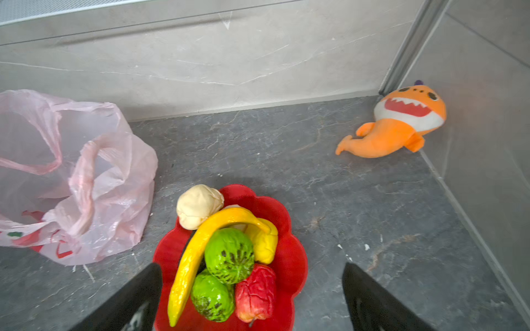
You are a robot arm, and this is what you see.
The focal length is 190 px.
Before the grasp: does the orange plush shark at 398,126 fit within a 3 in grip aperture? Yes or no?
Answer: no
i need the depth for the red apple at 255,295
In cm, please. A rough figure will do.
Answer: approx. 26 cm
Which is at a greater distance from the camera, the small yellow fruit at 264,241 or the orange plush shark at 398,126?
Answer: the orange plush shark
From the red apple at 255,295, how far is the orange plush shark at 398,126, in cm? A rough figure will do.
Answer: approx. 41 cm
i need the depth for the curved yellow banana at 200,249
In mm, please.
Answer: approx. 284 mm
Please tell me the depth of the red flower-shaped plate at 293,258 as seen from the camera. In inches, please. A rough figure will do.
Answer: approx. 12 in
